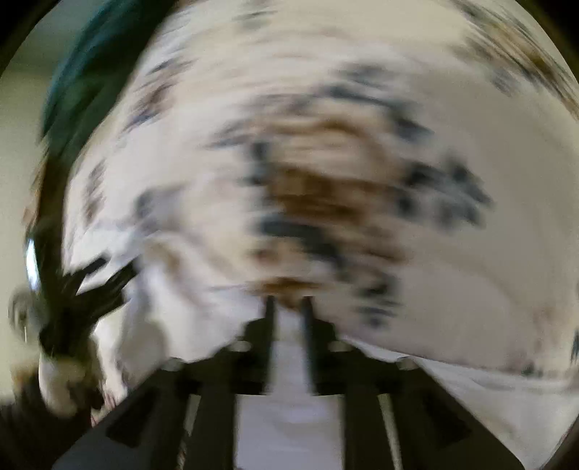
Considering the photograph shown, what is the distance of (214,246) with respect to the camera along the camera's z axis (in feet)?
0.51

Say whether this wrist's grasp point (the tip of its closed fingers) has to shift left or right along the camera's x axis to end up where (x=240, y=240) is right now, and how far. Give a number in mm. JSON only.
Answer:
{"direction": "left", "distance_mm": 32}

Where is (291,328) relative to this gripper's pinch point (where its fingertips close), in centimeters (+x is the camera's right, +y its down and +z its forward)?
(0.1, 1.4, 0.1)

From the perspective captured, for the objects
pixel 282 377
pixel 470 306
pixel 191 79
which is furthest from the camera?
pixel 191 79

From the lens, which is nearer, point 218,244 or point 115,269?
point 218,244

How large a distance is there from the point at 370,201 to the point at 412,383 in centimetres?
9.1

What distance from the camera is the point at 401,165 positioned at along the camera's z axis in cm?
10.5

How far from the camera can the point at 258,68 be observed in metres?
0.14

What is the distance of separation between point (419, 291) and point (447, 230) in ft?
0.12

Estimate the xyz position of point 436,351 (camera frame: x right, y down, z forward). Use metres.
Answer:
(0.083, 0.060, 0.094)

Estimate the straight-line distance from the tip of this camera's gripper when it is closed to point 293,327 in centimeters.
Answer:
1.4

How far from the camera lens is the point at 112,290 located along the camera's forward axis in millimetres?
176

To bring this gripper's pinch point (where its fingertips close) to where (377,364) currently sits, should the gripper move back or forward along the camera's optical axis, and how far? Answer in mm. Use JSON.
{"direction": "back", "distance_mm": 62}

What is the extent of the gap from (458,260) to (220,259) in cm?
15.0

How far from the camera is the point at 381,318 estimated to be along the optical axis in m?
0.11

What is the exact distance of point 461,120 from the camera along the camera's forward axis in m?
0.08

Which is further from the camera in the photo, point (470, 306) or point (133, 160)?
point (133, 160)

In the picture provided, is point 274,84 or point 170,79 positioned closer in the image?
point 274,84

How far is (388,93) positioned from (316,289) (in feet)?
0.42

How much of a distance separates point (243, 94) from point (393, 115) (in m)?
0.12

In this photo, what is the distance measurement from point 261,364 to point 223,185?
12.3cm

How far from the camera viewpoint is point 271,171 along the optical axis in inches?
5.43

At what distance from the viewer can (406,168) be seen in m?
0.10

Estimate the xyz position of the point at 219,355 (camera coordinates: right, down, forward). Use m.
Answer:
(-0.026, 0.042, 0.076)

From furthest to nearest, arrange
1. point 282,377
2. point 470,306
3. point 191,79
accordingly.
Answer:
point 191,79 > point 282,377 > point 470,306

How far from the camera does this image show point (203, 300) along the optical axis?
160 millimetres

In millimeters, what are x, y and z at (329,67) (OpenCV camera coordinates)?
(29, -125, 118)
